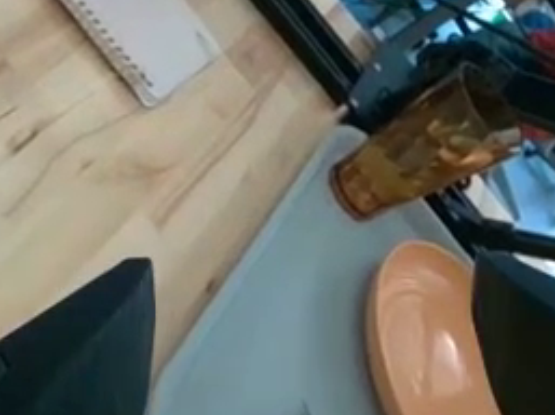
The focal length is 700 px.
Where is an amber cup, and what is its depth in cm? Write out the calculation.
Position in the image: (450, 135)
Endpoints: (342, 207), (504, 99)
Size in the image = sqrt((504 - 342)^2 + (207 - 99)^2) = 195 px
True size: about 17.5 cm
Distance = focal length * true size / size in the image = 700 * 17.5 / 195 = 62.8 cm
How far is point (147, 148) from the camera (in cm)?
51.6
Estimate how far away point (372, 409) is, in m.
0.55
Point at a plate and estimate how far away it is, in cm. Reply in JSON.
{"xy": [422, 333], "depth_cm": 64.4}
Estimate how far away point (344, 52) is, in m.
0.80
